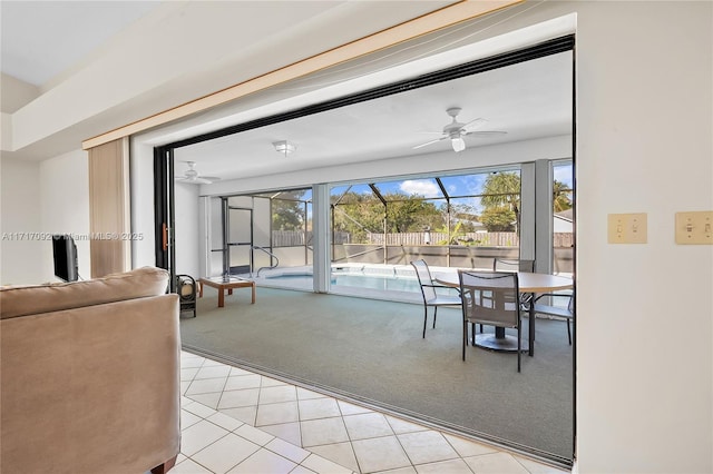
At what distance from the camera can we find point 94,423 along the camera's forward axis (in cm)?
134

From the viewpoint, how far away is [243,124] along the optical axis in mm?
2705

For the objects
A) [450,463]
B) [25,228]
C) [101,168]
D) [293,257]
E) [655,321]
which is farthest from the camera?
[293,257]

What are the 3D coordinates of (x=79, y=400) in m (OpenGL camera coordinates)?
(-1.10, -0.65, -1.30)

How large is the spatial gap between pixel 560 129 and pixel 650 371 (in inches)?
140

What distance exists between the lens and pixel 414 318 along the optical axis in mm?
4395

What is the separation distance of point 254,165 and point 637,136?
5.57m

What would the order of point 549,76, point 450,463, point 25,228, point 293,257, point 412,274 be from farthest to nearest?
point 293,257, point 412,274, point 25,228, point 549,76, point 450,463

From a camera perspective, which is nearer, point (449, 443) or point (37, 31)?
point (449, 443)

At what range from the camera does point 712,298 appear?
116 centimetres

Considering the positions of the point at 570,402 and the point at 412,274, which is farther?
the point at 412,274

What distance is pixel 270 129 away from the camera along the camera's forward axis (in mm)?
3904

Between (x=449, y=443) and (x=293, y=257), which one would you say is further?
(x=293, y=257)

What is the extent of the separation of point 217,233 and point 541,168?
22.9ft

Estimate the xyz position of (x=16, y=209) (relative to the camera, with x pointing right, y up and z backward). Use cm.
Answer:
(-468, 37, -450)

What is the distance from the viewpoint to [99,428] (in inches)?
53.4

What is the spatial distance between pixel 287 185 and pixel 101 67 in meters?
4.05

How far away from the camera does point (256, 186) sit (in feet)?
23.1

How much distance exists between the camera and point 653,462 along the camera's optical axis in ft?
4.07

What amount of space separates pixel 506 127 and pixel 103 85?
4012 mm

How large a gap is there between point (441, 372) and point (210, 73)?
279cm

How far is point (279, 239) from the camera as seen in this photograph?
28.7 feet

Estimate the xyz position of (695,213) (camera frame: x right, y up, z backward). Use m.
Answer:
(1.22, 0.09, -1.18)
